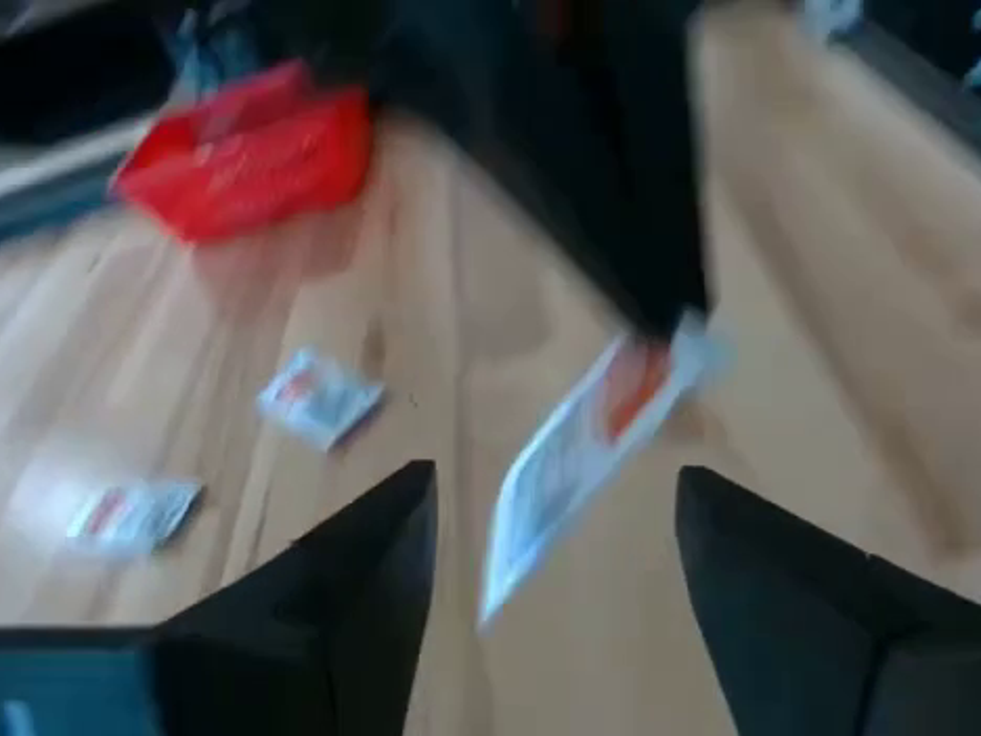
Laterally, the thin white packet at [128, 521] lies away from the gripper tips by 17.0 cm left.
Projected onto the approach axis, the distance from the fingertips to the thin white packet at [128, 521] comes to 14.9 cm.
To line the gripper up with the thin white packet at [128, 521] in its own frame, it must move 9.5 cm down.
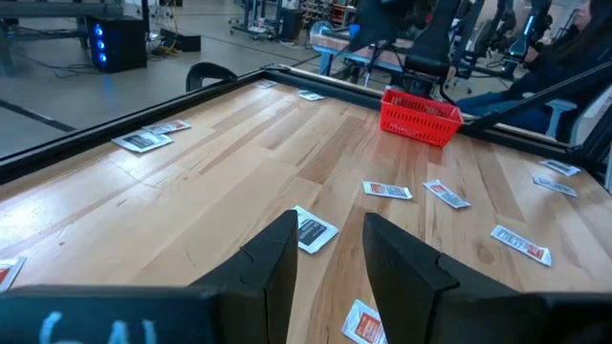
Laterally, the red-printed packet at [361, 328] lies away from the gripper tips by 3.1 cm right.
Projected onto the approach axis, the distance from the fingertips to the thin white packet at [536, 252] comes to 21.1 cm.
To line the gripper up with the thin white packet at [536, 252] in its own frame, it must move 15.2 cm down.
